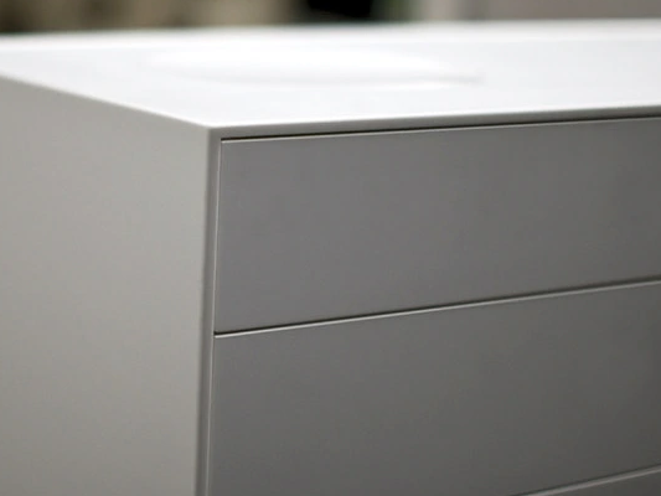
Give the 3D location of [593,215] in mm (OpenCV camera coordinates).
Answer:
(301, -38, 1617)

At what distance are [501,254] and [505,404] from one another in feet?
0.58

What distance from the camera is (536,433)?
164 centimetres

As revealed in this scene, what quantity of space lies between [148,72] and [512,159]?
19.7 inches

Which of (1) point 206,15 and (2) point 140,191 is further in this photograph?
(1) point 206,15

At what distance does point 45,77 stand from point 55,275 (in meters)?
0.25

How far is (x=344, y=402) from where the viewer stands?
146cm

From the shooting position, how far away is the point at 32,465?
1644 millimetres

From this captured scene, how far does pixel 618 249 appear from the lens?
1.65 metres

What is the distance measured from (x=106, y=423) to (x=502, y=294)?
0.46 metres

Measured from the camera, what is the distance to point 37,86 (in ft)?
5.12

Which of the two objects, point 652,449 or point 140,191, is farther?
point 652,449

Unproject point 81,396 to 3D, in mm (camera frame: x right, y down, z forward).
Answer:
(-280, 167, 1539)

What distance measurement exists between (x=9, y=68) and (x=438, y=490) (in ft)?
2.41

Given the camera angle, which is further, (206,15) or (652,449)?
(206,15)

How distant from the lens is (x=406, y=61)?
6.69ft

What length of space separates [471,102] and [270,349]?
1.29 ft

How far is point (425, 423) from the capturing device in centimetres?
153

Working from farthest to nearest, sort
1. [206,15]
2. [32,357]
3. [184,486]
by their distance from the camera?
1. [206,15]
2. [32,357]
3. [184,486]

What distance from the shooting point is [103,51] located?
6.47ft

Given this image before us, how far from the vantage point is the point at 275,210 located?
4.45ft

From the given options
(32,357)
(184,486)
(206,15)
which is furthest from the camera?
(206,15)

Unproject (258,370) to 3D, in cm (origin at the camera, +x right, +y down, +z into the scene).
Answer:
(-7, 12, 138)
